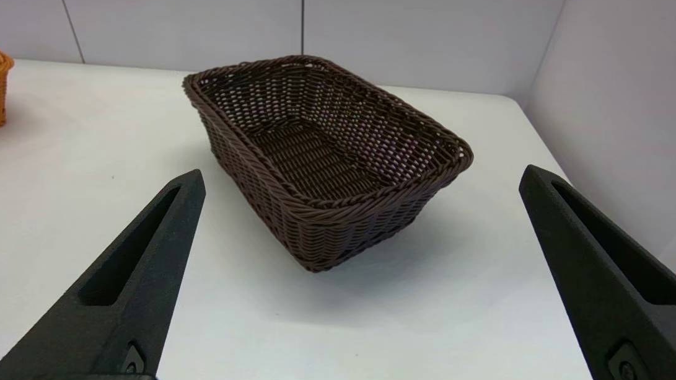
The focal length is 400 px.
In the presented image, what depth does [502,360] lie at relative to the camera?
0.981 feet

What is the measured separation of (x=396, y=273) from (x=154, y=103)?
459mm

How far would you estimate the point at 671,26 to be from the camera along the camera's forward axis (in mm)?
421

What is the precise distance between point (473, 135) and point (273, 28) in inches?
14.34

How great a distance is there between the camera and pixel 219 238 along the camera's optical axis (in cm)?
38.3

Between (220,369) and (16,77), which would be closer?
(220,369)

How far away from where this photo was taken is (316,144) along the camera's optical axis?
1.685ft

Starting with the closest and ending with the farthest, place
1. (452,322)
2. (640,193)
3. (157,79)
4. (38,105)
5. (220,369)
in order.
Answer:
1. (220,369)
2. (452,322)
3. (640,193)
4. (38,105)
5. (157,79)

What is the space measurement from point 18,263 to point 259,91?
12.25 inches

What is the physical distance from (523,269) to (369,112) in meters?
0.23

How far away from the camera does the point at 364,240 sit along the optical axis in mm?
359

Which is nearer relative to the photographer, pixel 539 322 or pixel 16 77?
pixel 539 322

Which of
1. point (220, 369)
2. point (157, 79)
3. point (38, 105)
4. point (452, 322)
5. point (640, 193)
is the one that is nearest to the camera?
point (220, 369)

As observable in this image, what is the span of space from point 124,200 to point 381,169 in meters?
0.28

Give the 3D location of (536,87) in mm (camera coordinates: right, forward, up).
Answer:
(335, 689, 173)

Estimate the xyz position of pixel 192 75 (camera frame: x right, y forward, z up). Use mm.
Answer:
(-166, 451, 130)

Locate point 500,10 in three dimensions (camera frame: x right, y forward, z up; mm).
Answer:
(252, 629, 277)

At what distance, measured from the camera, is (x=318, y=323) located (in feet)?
1.03

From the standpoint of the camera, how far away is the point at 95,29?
67.7 centimetres

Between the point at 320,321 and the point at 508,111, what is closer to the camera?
the point at 320,321

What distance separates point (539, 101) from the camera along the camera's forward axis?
0.67 m

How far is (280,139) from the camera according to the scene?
51.6cm

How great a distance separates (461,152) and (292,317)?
0.690 ft
